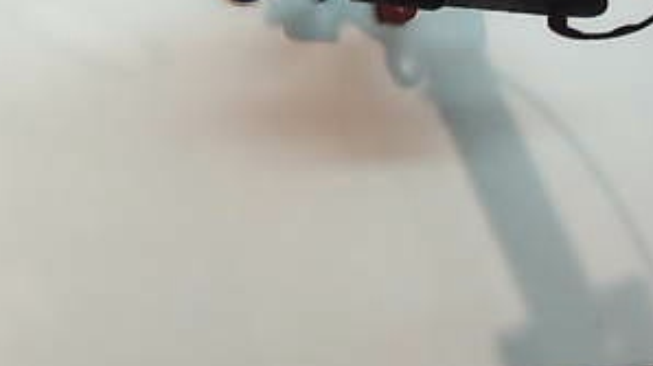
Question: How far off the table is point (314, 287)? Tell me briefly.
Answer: It's 0.0 cm up.

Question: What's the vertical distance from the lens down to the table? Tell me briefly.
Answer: The camera is at 40.8 cm.

